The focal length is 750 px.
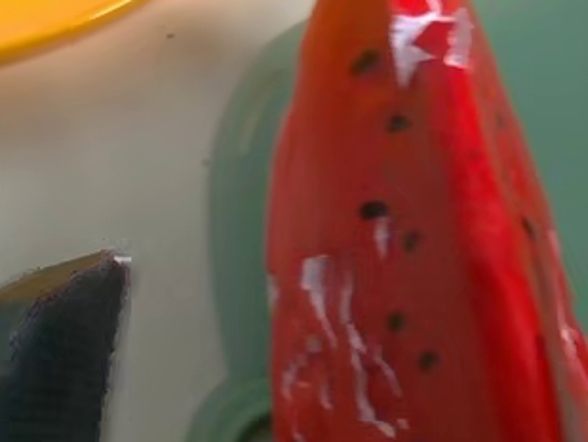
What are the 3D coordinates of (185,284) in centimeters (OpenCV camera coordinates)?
(-2.6, 1.5, 18.1)

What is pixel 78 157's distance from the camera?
0.645 ft

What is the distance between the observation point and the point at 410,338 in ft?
0.329

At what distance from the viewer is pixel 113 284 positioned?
0.320ft

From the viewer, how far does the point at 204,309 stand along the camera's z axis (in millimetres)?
178

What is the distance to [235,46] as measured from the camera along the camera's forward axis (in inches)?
8.20

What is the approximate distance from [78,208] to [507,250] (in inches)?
5.12

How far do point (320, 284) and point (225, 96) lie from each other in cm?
9.1

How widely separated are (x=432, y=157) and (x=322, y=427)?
0.192ft

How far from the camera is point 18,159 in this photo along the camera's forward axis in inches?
7.73

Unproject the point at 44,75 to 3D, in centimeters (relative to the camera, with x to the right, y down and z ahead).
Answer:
(-6.8, -4.0, 20.6)

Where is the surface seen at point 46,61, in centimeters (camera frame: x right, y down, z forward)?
(-6.8, -4.4, 20.8)

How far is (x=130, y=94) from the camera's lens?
0.667 ft

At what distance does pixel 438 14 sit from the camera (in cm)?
9.5

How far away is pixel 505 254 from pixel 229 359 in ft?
0.322

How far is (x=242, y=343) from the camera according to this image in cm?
17.4
